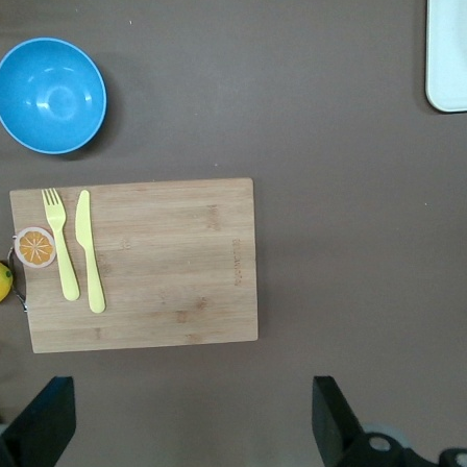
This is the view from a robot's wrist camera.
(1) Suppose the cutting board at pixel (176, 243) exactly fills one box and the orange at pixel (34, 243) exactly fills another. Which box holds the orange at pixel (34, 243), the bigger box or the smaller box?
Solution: the smaller box
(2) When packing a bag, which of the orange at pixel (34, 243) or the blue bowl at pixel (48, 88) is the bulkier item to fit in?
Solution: the blue bowl
